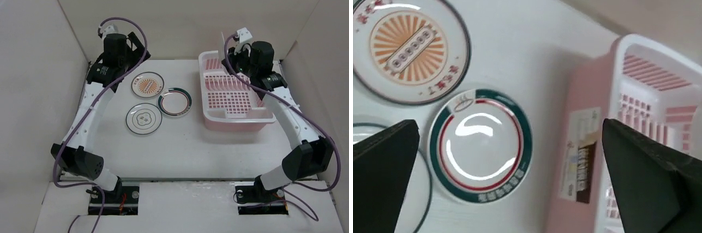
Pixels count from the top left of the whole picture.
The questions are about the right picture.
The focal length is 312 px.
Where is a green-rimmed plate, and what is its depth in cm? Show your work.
Position in the image: (480, 155)
Opposite edges: (480, 89), (480, 203)
Apparent size = 203 − 89 = 114 px
Physical size ≈ 17.5 cm
Distance from the camera = focal length × physical size ÷ apparent size = 312 × 17.5 ÷ 114 = 47.9 cm
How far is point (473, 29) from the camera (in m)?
0.515
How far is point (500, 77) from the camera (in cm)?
53.1
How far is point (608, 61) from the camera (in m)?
0.499
